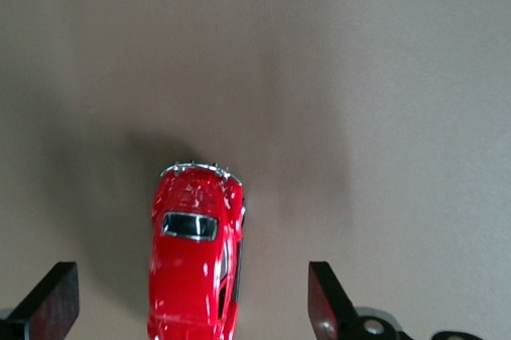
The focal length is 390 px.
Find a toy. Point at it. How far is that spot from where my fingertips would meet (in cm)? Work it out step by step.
Where the fingertips would meet: pixel (194, 269), depth ≈ 16.4 cm
Toy: pixel (199, 205), depth ≈ 16.7 cm
Ahead = object depth - fingertip depth = 16.7 - 16.4 = 0.3 cm
Right of the fingertips ≈ 0.2 cm
Down from the fingertips ≈ -2.6 cm
Total distance = √(ahead² + right² + down²) = √(0.3² + 0.2² + (-2.6)²) = 2.6 cm
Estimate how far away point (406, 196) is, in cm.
17.8
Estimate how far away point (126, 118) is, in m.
0.196
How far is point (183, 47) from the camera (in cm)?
18.3
